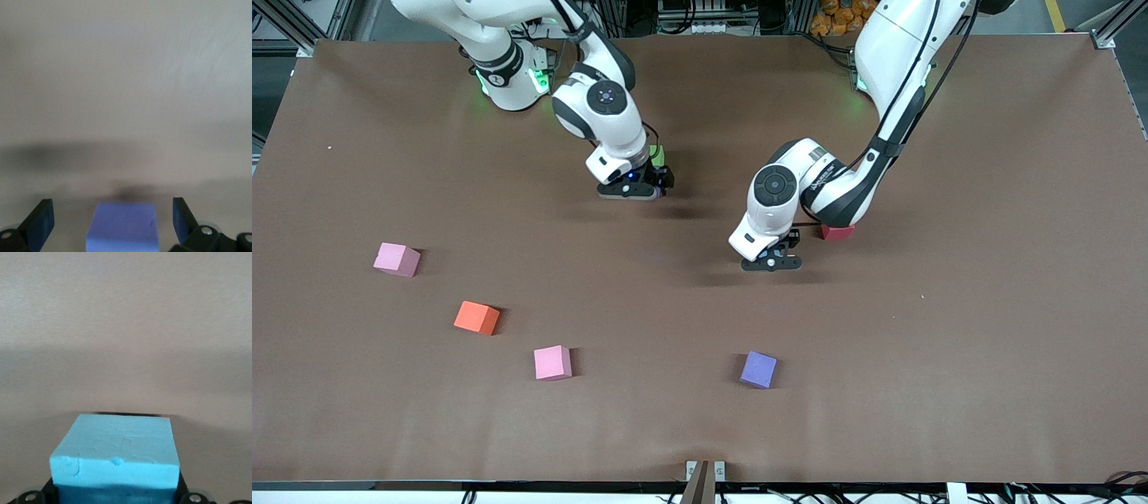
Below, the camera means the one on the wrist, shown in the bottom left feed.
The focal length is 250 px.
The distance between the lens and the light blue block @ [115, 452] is 11.9 cm.
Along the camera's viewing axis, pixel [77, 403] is 18.5 cm out.
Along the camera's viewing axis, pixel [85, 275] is 17.0 cm out.
